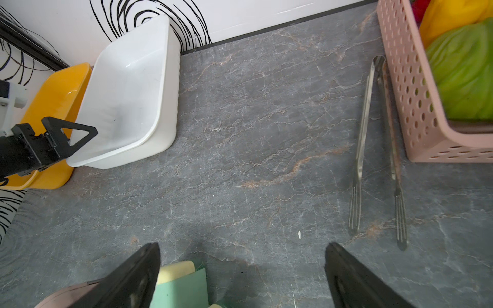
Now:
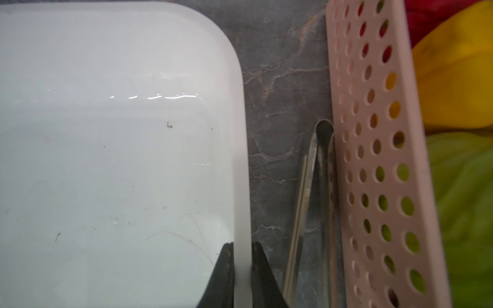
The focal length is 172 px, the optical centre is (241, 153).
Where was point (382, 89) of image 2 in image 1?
[403, 23]
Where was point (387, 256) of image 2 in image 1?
[416, 92]
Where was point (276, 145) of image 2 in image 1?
[349, 80]
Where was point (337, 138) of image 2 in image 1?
[389, 67]
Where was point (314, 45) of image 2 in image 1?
[371, 28]
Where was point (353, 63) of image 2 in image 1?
[392, 23]
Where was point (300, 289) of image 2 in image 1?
[372, 148]
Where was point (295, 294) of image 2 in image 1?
[368, 149]
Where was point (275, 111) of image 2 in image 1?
[347, 65]
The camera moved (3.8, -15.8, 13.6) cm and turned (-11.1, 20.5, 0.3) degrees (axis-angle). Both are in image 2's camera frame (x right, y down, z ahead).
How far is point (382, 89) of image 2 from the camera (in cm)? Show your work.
Same point in image 1: (403, 23)
Lens distortion: small, but non-square pixels can throw off triangulation
Depth ≈ 9.7 cm
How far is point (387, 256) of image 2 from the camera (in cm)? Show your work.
Same point in image 1: (416, 92)
Lens distortion: small, but non-square pixels can throw off triangulation
Depth ≈ 9.4 cm
